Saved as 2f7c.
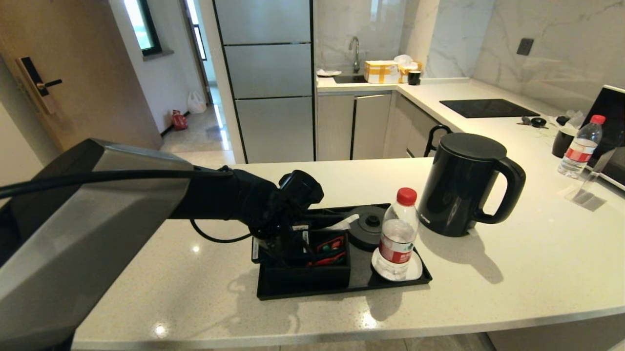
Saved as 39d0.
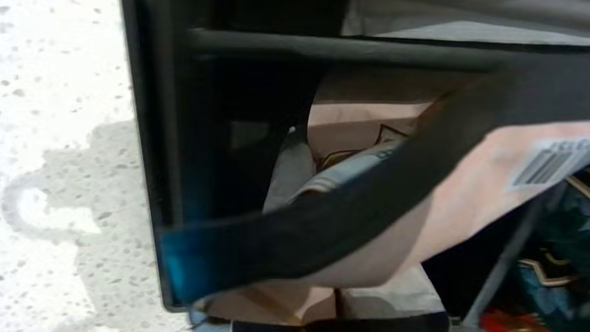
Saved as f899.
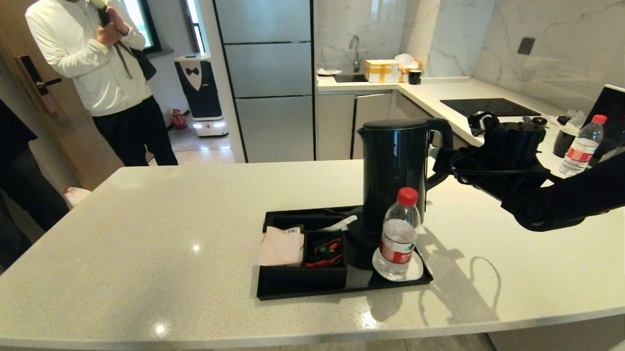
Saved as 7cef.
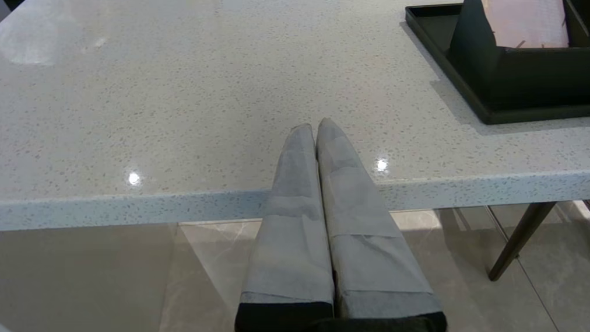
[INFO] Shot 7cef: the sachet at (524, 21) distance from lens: 14.5 inches
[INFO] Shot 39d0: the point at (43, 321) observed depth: 7.7 inches
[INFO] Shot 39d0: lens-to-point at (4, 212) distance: 6.8 inches
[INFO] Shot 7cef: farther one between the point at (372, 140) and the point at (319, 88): the point at (319, 88)
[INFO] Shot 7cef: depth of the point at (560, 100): 15.2 inches
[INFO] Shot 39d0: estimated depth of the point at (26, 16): 5.9 inches
